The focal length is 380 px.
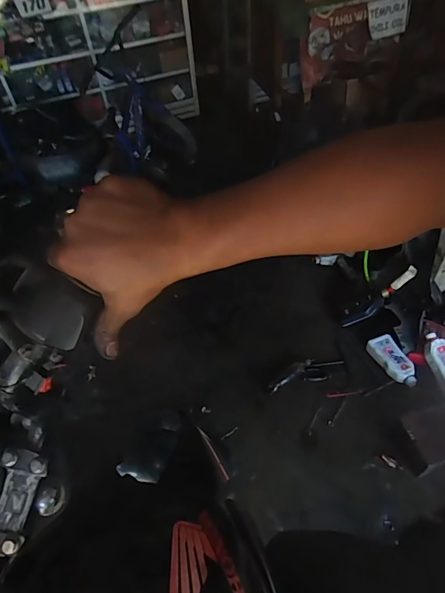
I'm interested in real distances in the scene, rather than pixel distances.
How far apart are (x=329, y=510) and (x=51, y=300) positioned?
1.14 metres

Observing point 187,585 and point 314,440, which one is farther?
point 314,440

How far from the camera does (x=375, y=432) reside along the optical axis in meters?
1.29

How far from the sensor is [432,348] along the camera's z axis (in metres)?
1.36

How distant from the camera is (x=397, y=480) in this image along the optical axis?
1.18 meters

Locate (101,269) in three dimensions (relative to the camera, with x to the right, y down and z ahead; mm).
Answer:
(-93, -21, 292)

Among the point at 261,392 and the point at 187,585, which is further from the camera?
the point at 261,392

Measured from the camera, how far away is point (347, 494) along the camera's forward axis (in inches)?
45.94

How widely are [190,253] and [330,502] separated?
1.14 m

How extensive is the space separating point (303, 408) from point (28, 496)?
108.2 cm

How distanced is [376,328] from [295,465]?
655 mm

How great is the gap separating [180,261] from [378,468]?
47.70 inches

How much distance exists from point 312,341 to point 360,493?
58.9cm

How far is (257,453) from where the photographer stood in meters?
1.24

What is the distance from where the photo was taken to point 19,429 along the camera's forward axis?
44.4 centimetres

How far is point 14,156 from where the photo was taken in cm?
225.3

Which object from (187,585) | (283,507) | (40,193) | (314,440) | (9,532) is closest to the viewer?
(187,585)

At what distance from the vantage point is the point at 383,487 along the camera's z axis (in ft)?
3.84

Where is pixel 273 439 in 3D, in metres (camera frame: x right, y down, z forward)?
(0.172, 0.481, 1.282)

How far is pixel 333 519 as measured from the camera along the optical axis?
1117 mm

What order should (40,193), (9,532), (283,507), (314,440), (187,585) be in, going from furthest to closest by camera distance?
(40,193) > (314,440) > (283,507) > (9,532) > (187,585)

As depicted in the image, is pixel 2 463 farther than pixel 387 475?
No

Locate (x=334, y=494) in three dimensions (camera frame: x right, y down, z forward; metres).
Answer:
(0.345, 0.609, 1.168)
